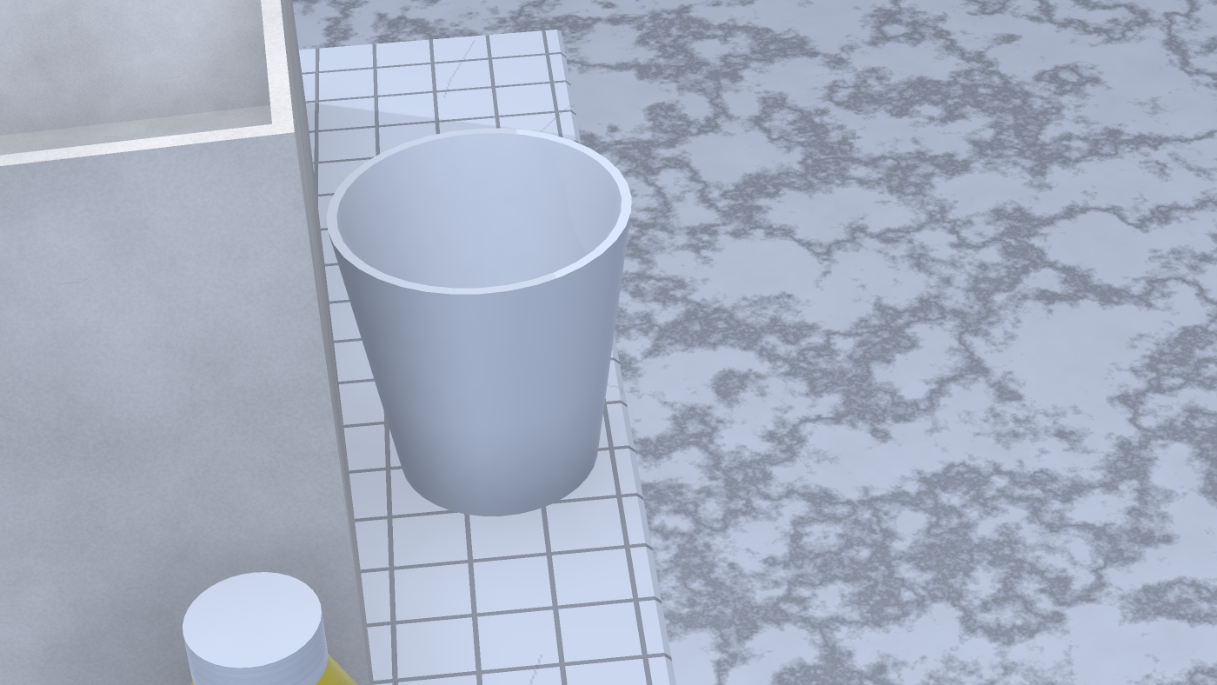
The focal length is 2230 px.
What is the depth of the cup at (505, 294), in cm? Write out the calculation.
True size ≈ 11.8 cm
Endpoints: (454, 131), (567, 494)
Apparent size = sqrt((567 - 454)^2 + (494 - 131)^2) = 380 px
Distance = focal length * true size / apparent size = 2230 * 11.8 / 380 = 69.2 cm
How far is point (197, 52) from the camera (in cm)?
87.2
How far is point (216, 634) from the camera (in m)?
0.48
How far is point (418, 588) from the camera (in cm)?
66.2
